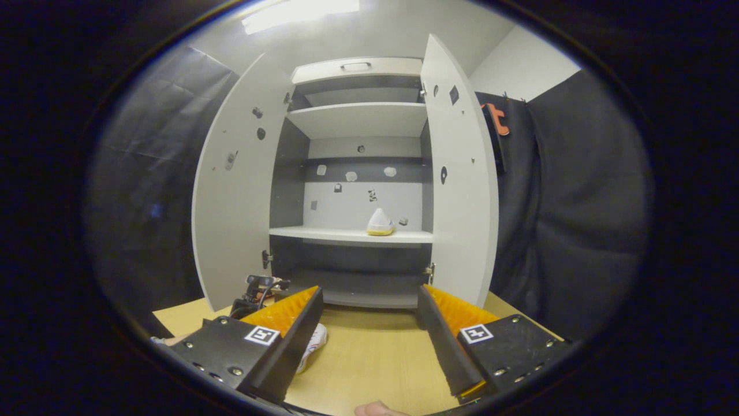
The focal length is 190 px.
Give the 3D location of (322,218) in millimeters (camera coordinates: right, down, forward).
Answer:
(-204, 27, 764)

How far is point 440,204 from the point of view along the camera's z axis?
397mm

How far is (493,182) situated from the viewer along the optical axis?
0.616ft

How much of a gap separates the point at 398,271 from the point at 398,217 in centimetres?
25.4

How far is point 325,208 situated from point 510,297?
1276 mm

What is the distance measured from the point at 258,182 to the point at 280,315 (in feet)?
1.514

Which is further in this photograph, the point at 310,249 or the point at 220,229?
the point at 310,249

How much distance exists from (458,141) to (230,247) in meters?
0.536

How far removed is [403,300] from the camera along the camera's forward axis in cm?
47.4

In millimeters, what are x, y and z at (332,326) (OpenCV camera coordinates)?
(-116, 398, 460)

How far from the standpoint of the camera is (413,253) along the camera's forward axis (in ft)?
2.364

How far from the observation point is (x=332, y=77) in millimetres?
503

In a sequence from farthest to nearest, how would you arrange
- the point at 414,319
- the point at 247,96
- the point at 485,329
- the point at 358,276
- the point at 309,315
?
the point at 358,276 > the point at 414,319 > the point at 247,96 > the point at 309,315 > the point at 485,329

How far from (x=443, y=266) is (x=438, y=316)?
0.278 m

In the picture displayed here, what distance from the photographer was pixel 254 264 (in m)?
0.422

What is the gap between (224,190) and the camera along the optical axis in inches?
12.43

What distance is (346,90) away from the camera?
59.7 cm

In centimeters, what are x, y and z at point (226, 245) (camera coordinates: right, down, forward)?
(-33.0, 8.5, 32.3)

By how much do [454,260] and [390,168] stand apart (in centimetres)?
54.6

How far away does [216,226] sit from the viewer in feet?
0.961

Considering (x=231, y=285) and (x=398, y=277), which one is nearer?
(x=231, y=285)

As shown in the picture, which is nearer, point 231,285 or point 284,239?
point 231,285

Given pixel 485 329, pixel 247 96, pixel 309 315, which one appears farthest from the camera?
pixel 247 96
